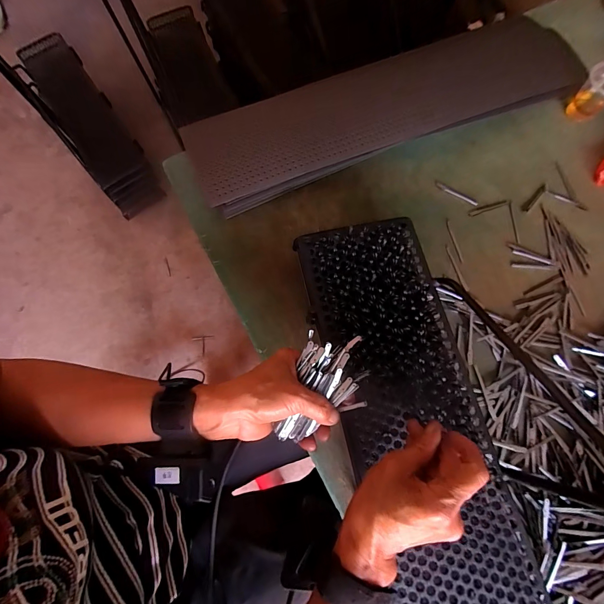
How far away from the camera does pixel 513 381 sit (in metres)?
0.424

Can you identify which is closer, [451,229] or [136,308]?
[451,229]

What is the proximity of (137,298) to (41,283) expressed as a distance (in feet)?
0.949

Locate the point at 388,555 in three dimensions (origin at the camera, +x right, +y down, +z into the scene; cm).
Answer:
(6.8, 19.7, 26.0)

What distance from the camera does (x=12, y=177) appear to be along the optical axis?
109.3cm

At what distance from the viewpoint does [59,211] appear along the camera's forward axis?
3.548 feet

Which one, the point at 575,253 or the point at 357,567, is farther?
the point at 575,253

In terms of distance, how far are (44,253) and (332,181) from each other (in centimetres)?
103.3

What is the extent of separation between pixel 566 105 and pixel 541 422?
0.533m

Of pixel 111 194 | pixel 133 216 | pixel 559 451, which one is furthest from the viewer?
pixel 133 216

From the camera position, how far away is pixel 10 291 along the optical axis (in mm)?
1020

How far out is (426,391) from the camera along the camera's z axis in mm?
342

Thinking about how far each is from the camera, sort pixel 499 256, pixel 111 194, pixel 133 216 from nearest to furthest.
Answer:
pixel 499 256 < pixel 111 194 < pixel 133 216

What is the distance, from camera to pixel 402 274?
38.3cm

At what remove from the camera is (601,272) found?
1.572ft

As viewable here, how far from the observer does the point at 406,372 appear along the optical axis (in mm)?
347

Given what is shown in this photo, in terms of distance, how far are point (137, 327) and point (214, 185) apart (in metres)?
0.710

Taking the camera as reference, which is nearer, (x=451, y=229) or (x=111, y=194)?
(x=451, y=229)

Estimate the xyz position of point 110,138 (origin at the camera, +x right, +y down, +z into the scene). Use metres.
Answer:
(-0.524, -0.448, 0.915)

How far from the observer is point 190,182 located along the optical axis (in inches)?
19.37

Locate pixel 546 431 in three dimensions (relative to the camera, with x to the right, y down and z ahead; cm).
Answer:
(30.1, 15.9, 41.1)

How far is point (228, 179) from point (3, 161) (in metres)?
1.146

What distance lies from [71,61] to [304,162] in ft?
3.453
